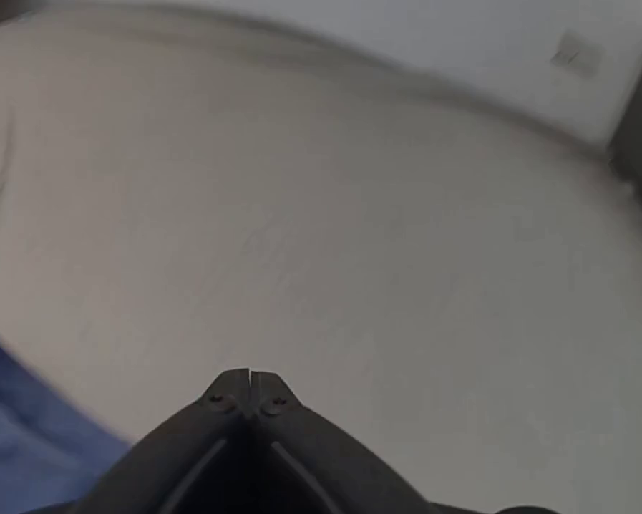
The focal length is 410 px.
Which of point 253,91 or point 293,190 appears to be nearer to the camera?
point 293,190

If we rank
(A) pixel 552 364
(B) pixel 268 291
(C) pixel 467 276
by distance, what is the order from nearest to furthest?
(B) pixel 268 291
(A) pixel 552 364
(C) pixel 467 276

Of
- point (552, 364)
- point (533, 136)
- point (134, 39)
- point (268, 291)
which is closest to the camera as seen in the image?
point (268, 291)

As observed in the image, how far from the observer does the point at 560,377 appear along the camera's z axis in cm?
43.1

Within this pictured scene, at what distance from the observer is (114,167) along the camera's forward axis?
1.566 feet

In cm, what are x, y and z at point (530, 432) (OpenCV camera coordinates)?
(21.9, 18.2, 36.8)

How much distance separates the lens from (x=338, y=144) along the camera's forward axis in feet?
2.22

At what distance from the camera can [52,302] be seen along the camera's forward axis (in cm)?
31.7

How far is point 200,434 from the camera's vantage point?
0.08 m

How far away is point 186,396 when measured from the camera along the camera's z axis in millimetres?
305

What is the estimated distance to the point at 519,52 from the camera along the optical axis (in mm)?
1112

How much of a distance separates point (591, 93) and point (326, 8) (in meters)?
0.95

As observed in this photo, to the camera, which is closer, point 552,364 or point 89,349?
point 89,349

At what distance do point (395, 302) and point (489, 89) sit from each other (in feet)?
3.53

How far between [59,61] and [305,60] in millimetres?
611

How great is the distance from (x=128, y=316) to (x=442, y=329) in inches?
12.68

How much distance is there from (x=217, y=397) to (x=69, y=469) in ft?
0.72

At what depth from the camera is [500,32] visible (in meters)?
1.08

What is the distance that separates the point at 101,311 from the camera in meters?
0.33

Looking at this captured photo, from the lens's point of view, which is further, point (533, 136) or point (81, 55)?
point (533, 136)

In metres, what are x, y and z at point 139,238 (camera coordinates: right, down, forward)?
(-0.193, -0.018, 0.407)

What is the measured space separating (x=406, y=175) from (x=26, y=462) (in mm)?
630

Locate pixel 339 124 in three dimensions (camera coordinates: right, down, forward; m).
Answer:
(0.039, -0.244, 0.737)
